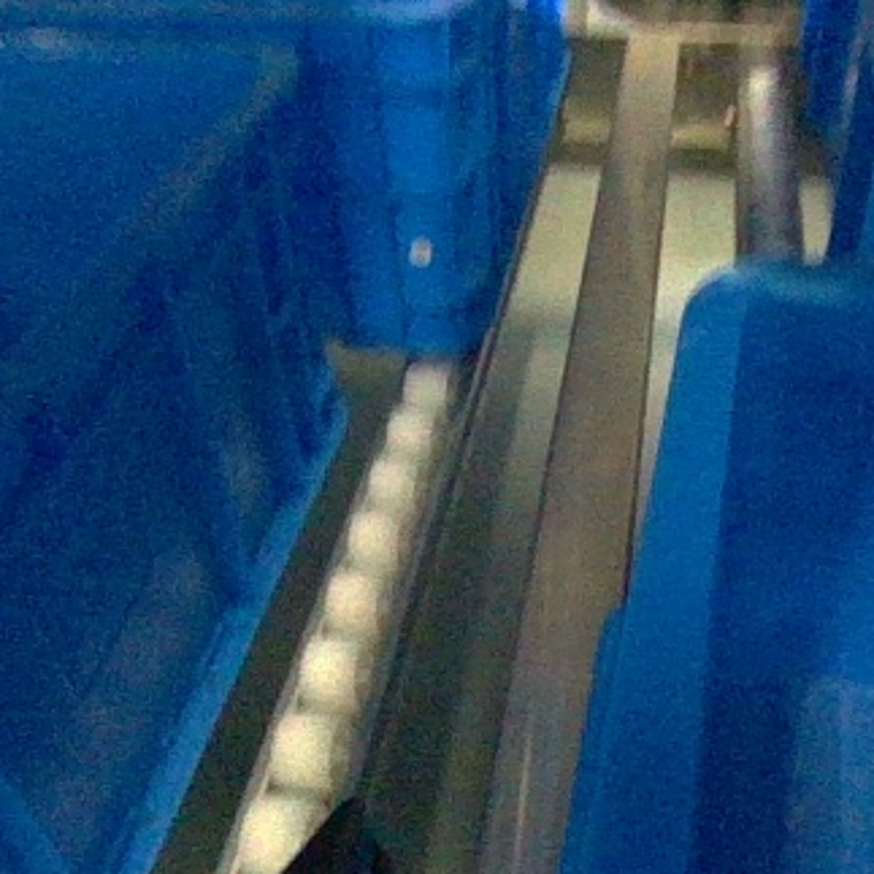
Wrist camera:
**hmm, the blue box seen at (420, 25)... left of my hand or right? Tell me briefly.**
Left, no doubt.

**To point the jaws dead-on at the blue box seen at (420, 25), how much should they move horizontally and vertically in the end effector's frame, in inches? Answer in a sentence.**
Move the gripper 2.3 inches to the left and 1.7 inches up.

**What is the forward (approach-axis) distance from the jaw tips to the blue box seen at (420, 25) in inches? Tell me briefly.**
16.0 inches ahead.

